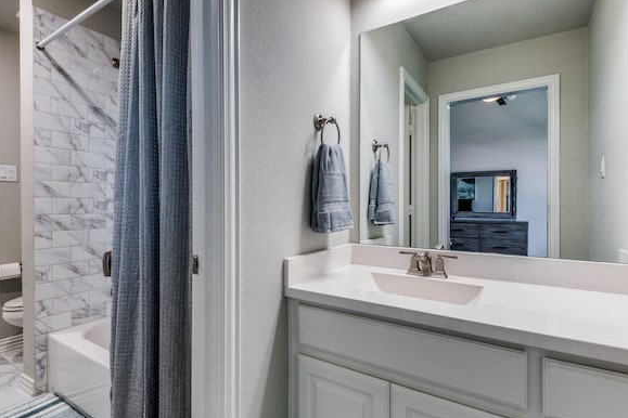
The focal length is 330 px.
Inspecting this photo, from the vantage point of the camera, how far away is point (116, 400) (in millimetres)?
1160

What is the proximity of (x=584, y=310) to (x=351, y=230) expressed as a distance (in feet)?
3.11

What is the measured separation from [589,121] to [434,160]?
0.55 m

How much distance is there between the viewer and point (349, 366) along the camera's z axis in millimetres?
1078

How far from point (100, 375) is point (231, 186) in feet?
4.10

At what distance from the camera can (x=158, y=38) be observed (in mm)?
1107

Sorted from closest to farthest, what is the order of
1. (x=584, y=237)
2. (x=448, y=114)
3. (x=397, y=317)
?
(x=397, y=317)
(x=584, y=237)
(x=448, y=114)

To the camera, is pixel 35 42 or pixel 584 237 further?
pixel 35 42

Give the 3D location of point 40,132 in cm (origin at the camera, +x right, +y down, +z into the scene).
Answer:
(-155, -43, 187)

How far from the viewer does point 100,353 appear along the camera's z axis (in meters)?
1.64

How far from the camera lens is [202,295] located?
3.30 feet

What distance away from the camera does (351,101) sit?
167 cm

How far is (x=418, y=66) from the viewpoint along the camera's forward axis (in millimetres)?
1539

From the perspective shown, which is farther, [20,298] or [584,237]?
[20,298]

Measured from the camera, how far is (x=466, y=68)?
1.44m

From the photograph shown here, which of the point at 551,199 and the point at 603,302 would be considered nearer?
the point at 603,302

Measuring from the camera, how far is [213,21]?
1.00 metres

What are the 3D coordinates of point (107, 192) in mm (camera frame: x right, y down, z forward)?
(-1401, -113, 2249)

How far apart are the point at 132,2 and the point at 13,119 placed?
2.09 m

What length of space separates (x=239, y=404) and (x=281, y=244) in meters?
0.53

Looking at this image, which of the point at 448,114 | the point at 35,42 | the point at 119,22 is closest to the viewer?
the point at 448,114

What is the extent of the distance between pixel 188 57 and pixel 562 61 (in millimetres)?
1344

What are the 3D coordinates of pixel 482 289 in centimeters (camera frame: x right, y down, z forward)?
(60, 29, 121)
